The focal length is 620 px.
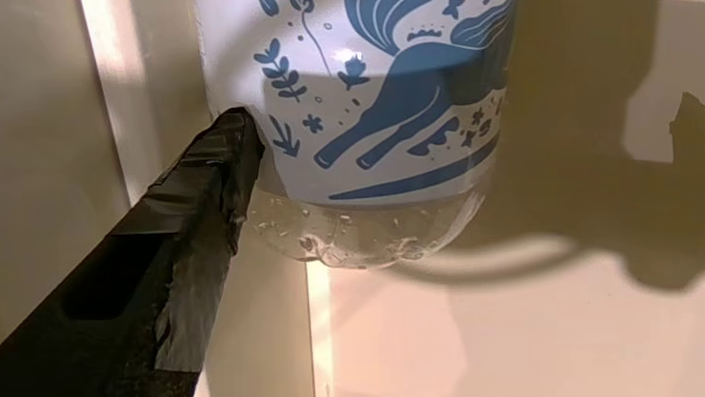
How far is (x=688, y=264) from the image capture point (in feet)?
0.569

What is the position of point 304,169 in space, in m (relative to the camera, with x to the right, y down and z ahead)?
(-0.009, -0.006, 0.122)

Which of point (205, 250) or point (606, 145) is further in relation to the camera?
point (606, 145)

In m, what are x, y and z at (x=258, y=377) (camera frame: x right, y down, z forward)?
(-0.032, 0.062, 0.225)

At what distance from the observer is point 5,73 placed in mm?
119

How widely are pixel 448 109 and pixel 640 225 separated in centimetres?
9.2

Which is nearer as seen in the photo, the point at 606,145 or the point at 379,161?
the point at 379,161

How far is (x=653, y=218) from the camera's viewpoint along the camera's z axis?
0.168 meters

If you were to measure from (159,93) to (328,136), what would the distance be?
4.2 cm

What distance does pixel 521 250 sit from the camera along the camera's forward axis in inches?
7.56

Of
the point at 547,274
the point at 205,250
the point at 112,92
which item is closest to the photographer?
the point at 205,250

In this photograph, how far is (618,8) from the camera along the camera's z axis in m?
0.139

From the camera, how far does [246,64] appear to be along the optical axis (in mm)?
114

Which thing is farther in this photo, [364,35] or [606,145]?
[606,145]

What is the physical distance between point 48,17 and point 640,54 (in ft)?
0.422

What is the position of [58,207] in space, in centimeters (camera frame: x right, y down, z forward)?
(-6.1, 0.2, 13.8)

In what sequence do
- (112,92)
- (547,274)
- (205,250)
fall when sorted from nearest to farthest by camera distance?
(205,250), (112,92), (547,274)

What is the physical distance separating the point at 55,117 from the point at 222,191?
0.048 meters

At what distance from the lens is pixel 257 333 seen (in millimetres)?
216

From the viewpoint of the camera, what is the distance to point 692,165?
0.508 feet

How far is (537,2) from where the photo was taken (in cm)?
14.5
